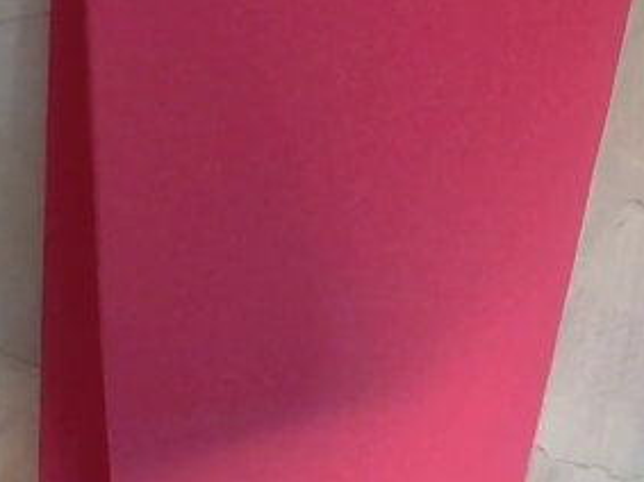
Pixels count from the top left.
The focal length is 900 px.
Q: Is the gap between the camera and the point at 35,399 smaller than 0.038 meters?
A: nope
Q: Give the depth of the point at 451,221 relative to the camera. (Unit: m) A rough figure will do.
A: 0.12 meters or so.
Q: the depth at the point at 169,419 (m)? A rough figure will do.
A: About 0.10 meters.
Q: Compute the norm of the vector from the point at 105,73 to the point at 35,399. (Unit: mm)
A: It comes to 32 millimeters.
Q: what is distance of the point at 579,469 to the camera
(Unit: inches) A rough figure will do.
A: I'd estimate 8 inches.
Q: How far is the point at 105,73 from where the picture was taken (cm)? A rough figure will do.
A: It's about 8 centimeters away.
